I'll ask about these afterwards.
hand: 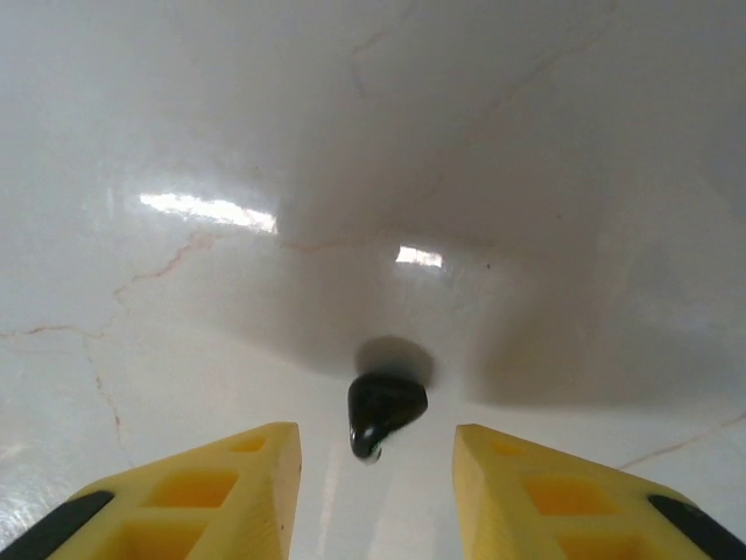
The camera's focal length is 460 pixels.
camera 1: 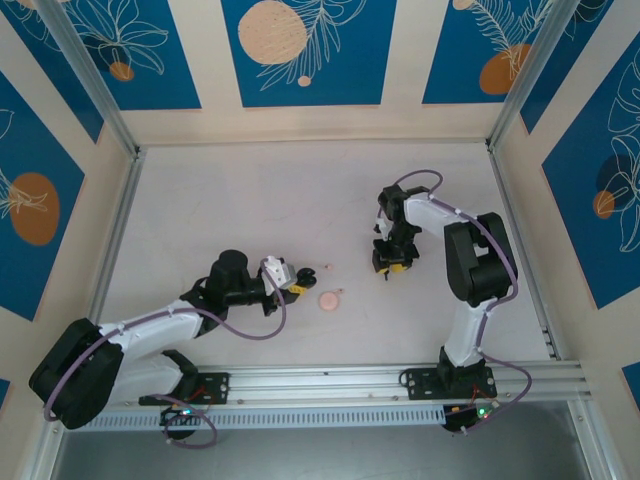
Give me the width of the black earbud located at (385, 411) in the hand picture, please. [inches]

Width-wise, the black earbud located at (385, 411) in the hand picture comes in at 0.7 in.

